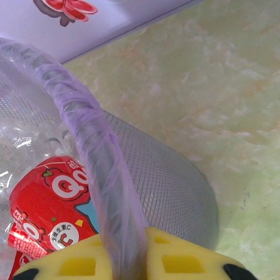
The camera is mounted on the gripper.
### How far to the left or right of where the gripper is pointing is the red-labelled bottle at pixel <47, 202>?
left 5.1 cm

### Along the approach axis, how far is the red-labelled bottle at pixel <47, 202> ahead of the jaws?
5.2 cm

